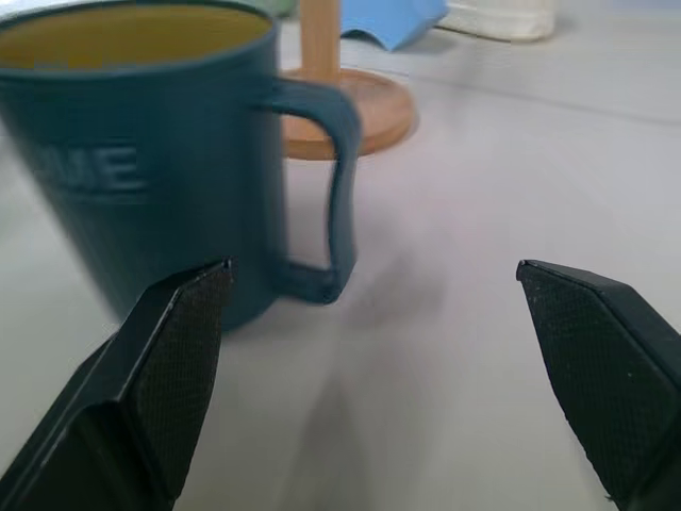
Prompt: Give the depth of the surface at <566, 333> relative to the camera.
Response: Its depth is about 3.2 in.

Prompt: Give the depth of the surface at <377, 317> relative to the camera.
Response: Its depth is about 6.1 in.

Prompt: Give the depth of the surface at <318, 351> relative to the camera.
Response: Its depth is about 5.6 in.

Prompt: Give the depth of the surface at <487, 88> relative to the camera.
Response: Its depth is about 13.2 in.

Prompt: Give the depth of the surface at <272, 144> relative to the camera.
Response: Its depth is about 4.8 in.

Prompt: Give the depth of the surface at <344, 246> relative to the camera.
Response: Its depth is about 5.0 in.

